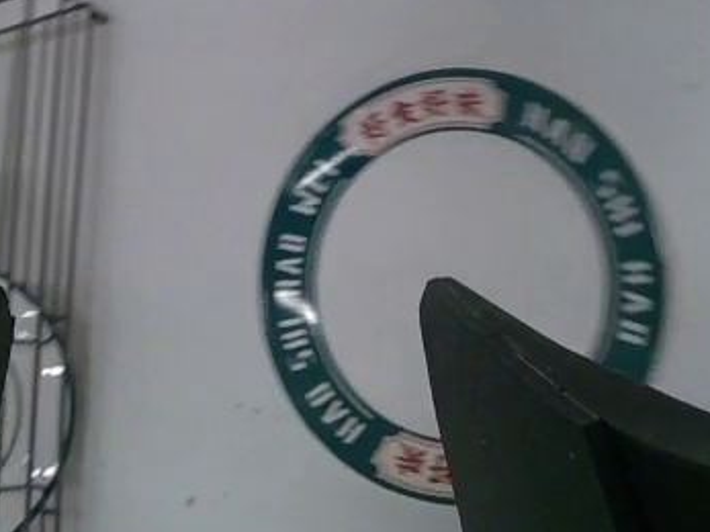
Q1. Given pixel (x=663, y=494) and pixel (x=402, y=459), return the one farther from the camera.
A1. pixel (x=402, y=459)

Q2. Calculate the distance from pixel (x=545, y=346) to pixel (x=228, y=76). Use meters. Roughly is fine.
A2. roughly 0.35 m

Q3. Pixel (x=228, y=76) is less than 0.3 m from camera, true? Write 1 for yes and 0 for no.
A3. 0

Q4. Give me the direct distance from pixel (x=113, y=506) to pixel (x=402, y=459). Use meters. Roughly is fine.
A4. roughly 0.19 m

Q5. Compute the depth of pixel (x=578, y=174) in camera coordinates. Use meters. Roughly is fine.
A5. roughly 0.32 m

